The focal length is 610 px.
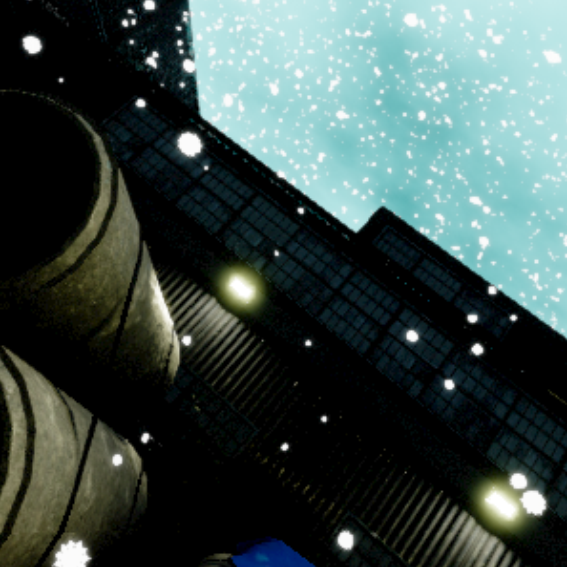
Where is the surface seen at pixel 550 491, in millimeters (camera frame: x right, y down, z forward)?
(4734, 3594, 11451)

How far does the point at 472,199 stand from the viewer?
8.48m

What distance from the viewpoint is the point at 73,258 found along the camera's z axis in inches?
183

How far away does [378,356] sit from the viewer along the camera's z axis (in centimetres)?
1209

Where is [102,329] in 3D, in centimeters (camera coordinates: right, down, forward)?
(-173, 40, 590)

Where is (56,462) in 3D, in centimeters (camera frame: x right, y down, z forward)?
(-169, 129, 472)

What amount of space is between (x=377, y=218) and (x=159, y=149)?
20.3 feet

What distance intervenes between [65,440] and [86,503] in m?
1.06

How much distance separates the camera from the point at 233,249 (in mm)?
12670

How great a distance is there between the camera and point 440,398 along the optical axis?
468 inches

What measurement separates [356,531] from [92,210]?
8332mm

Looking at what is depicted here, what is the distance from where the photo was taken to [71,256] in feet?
15.2

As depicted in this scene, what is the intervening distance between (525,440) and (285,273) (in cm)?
543

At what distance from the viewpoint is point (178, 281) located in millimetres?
12199

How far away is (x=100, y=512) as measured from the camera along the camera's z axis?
6.39m

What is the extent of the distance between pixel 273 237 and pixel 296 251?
563mm

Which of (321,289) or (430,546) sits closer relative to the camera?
(430,546)

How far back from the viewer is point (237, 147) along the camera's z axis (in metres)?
13.2

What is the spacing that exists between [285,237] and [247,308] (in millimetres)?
1789
